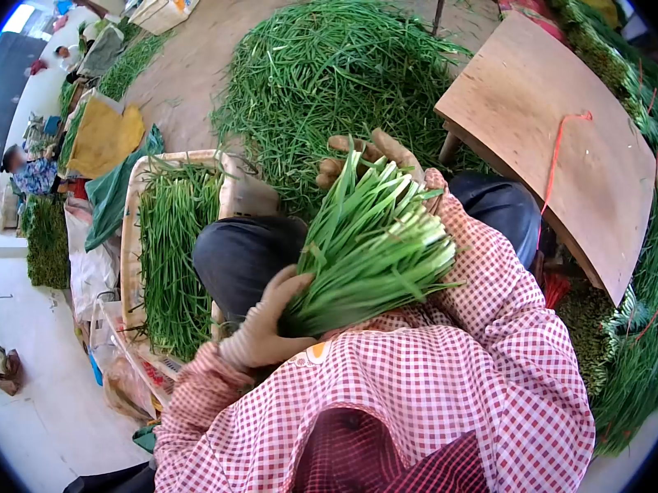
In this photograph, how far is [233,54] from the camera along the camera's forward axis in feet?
3.021

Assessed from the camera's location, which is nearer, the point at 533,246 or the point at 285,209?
the point at 533,246

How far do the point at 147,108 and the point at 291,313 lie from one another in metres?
1.658

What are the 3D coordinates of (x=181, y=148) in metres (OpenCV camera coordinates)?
(-0.717, -0.474, 1.010)

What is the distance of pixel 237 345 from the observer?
0.283m

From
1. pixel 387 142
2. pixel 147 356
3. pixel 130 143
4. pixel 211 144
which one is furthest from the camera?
pixel 130 143

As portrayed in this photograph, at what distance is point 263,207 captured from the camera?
30.67 inches

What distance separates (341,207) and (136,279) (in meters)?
0.818

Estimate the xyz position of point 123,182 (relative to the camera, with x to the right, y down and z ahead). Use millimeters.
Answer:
(-1055, -324, 946)

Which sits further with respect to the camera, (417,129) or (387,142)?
(417,129)

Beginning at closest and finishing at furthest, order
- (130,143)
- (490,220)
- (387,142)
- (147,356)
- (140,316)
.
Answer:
(387,142)
(490,220)
(147,356)
(140,316)
(130,143)

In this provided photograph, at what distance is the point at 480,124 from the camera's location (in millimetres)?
341

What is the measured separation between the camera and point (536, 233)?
0.295m

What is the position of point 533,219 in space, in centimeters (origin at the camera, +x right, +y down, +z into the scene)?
(31.0, -3.8, 28.8)

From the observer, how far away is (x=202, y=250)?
400mm

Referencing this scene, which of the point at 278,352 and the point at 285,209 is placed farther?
the point at 285,209

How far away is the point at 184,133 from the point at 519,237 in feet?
4.414

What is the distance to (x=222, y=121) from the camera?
94.0 centimetres

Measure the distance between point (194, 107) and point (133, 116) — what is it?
2.164ft

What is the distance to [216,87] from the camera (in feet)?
3.154

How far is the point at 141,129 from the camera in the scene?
1.103m

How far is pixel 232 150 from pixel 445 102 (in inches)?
33.43

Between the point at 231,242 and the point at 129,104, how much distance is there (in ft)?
5.904
